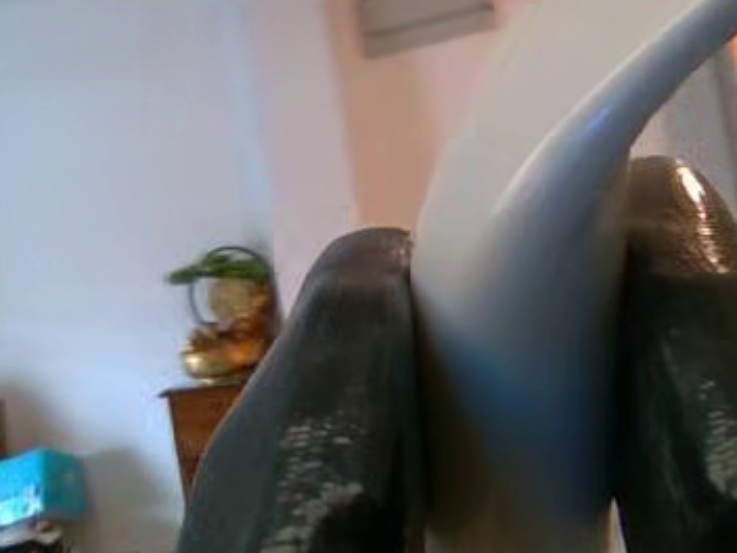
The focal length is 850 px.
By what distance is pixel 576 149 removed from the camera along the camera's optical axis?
0.063 meters

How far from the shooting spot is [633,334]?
0.071m

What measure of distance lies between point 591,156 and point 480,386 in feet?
0.073

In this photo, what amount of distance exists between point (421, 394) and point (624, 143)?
0.029 m

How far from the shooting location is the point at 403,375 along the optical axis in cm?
7.0

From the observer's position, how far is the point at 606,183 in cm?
6.4

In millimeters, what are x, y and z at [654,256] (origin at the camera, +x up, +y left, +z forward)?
(2, -25, 73)

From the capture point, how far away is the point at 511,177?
6.6cm

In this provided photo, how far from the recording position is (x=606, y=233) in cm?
6.7

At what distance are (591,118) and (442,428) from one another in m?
0.031

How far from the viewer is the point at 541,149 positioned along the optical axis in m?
0.064

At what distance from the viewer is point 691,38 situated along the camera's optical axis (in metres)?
0.060

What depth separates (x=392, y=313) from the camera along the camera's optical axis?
0.241 feet

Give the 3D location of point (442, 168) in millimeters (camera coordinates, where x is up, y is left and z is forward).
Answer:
(10, -7, 75)

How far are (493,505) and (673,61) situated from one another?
4.3cm

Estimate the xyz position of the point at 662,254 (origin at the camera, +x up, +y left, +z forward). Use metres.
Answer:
(0.002, -0.026, 0.073)
